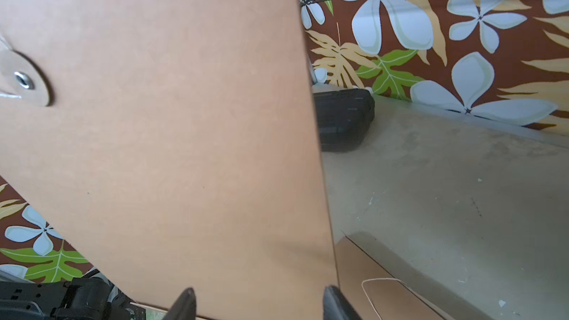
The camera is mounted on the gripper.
The round paper button at (23,78), left of the hand or right of it?
Left
From the hand camera, give the round paper button at (23,78)'s vertical offset from the gripper centerline. Report lengths in inches.
Up: 2.7 in
What forward distance along the approach axis separates the fingertips from the round paper button at (23,78) (inches)?
2.3 in
